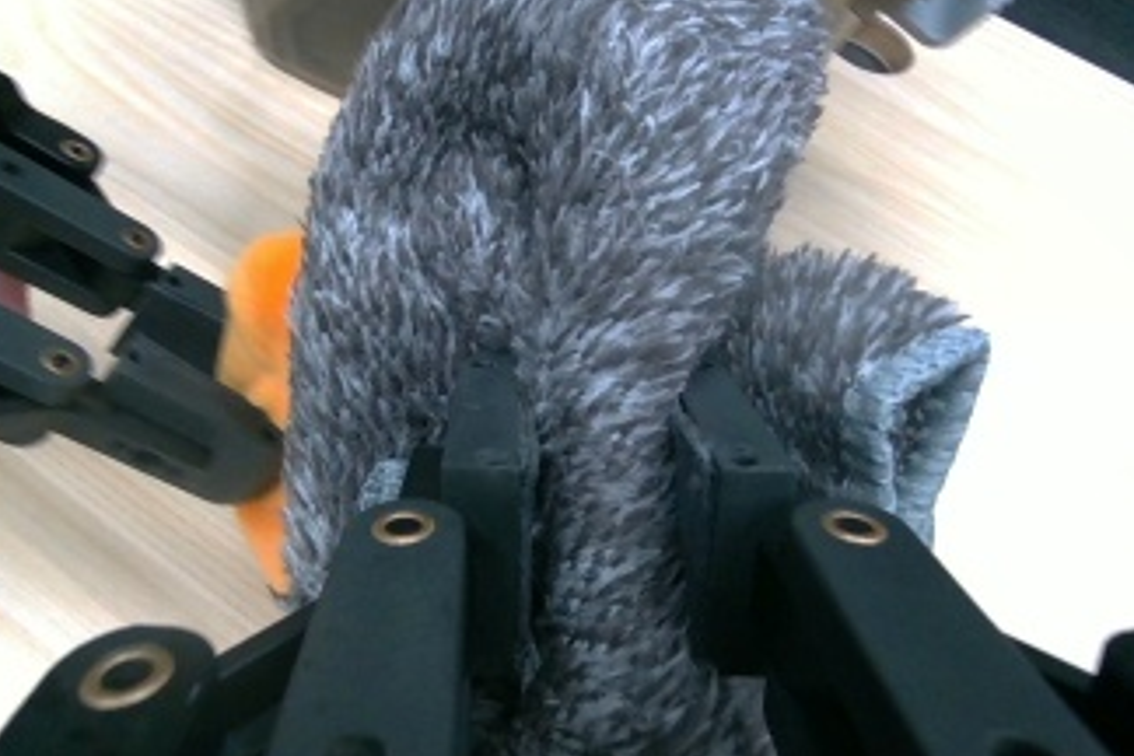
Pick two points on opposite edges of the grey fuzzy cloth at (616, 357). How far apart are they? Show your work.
Physical span ≈ 8.7 cm
Endpoints: (295, 357), (988, 357)
Span in pixels = 988 − 295 = 693 px
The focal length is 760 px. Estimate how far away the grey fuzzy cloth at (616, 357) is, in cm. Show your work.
Distance from the camera = focal length × physical span ÷ span in pixels = 760 × 8.7 ÷ 693 = 9.5 cm
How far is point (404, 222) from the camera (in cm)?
9.5
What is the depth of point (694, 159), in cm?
8.8
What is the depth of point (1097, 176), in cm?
35.5
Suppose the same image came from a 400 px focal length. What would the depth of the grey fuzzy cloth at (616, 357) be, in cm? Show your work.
Distance from the camera = focal length × physical span ÷ span in pixels = 400 × 8.7 ÷ 693 = 5.0 cm
